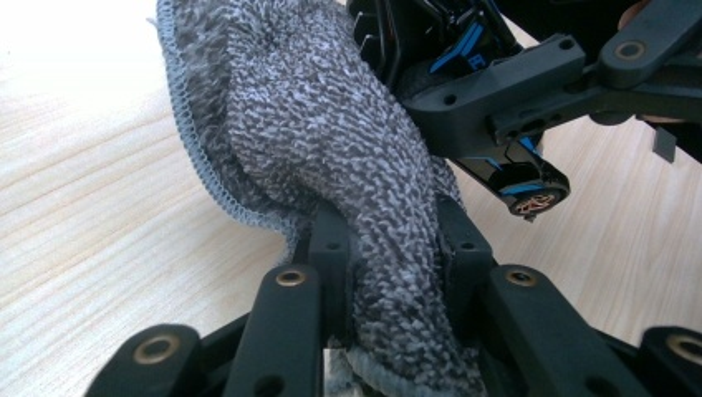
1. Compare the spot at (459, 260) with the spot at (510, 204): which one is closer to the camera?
The spot at (459, 260).
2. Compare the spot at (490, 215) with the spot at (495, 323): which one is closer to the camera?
The spot at (495, 323).
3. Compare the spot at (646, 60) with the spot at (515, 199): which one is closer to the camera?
The spot at (646, 60).
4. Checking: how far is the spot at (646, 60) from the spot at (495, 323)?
6.5 centimeters.
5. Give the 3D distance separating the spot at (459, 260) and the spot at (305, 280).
3.1 centimeters.
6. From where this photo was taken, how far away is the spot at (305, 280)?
6.9 centimeters.
